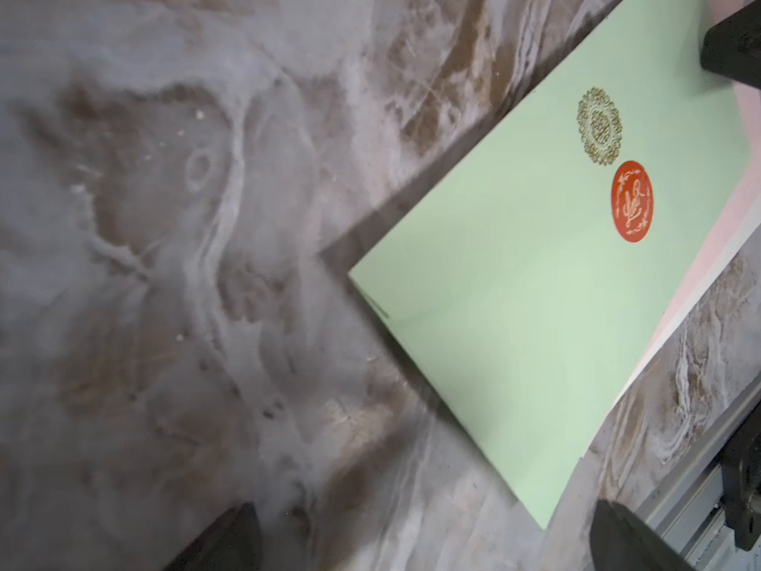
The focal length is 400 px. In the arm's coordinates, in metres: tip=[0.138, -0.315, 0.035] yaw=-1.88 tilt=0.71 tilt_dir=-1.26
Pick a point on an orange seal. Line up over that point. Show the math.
Orange seal: pixel (633, 199)
Going straight down, the gripper lands at: (378, 482)
Error right in the image ≈ 0.121 m
Error up in the image ≈ 0.083 m
Image right, in the arm's axes = (cos(yaw), sin(yaw)) = (cos(-1.88), sin(-1.88)) = (-0.304, -0.953)
Image up, in the arm's axes = (-sin(yaw), cos(yaw)) = (0.953, -0.304)
Move = error right · image right + error up · image up = 0.121 · (-0.304, -0.953) + 0.083 · (0.953, -0.304) = (0.042, -0.141) m
Target = tip + move = (0.138, -0.315) + (0.042, -0.141) = (0.180, -0.456) m
Distance to move = √(0.042² + (-0.141)²) = 0.147 m
Lined up already (within 0.02 m)? 0.147 ≥ 0.02, so no
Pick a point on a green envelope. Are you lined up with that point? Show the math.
Green envelope: pixel (510, 284)
Going straight down, the gripper lands at: (378, 482)
Error right in the image ≈ 0.050 m
Error up in the image ≈ 0.052 m
Image right, in the arm's axes = (cos(yaw), sin(yaw)) = (cos(-1.88), sin(-1.88)) = (-0.304, -0.953)
Image up, in the arm's axes = (-sin(yaw), cos(yaw)) = (0.953, -0.304)
Move = error right · image right + error up · image up = 0.050 · (-0.304, -0.953) + 0.052 · (0.953, -0.304) = (0.034, -0.063) m
Target = tip + move = (0.138, -0.315) + (0.034, -0.063) = (0.172, -0.378) m
Distance to move = √(0.034² + (-0.063)²) = 0.072 m
Lined up (within 0.02 m)? 0.072 ≥ 0.02, so no
